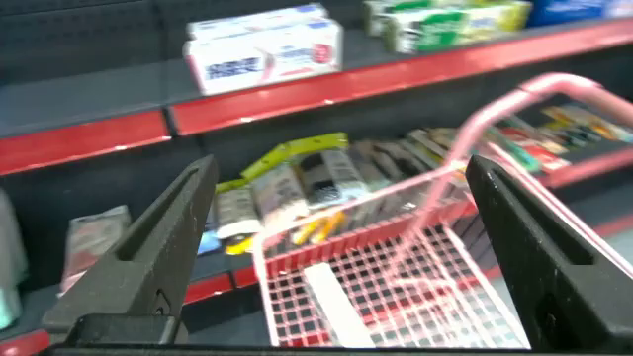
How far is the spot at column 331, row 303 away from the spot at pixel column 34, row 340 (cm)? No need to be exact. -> ~59 cm
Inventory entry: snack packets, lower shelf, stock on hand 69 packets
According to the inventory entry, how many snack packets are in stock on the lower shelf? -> 69 packets
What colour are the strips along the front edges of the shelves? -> Red
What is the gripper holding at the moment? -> Nothing
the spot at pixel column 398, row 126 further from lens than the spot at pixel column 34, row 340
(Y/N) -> Y.
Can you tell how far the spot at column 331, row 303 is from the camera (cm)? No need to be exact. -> About 52 cm from the camera.
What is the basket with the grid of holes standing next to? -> Store shelves
